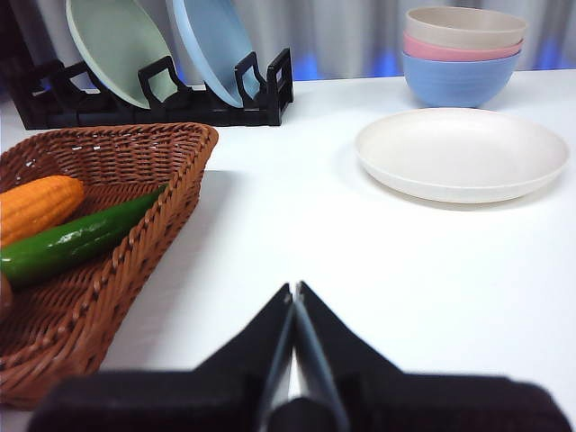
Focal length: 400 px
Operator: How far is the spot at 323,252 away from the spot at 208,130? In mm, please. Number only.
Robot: 165
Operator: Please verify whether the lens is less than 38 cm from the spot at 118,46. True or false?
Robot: false
